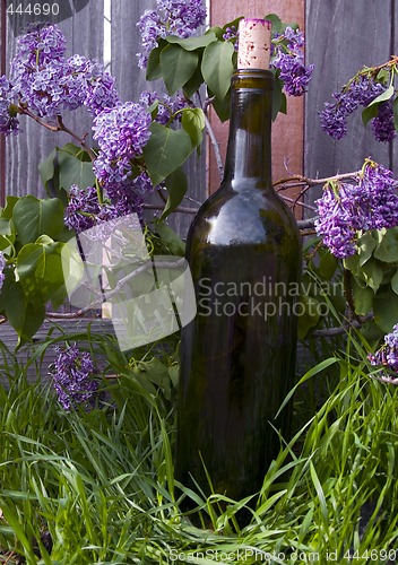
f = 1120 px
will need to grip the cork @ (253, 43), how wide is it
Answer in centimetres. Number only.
2.0
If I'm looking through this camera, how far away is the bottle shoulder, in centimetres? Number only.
71.2
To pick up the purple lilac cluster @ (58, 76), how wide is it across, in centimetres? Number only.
7.9
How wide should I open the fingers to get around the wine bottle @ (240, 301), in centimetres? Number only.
6.4
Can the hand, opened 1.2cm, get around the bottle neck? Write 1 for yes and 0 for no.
0
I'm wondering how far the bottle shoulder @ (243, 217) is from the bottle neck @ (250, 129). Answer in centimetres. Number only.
5.8
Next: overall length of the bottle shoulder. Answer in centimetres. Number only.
6.4
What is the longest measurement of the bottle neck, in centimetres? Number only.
7.4
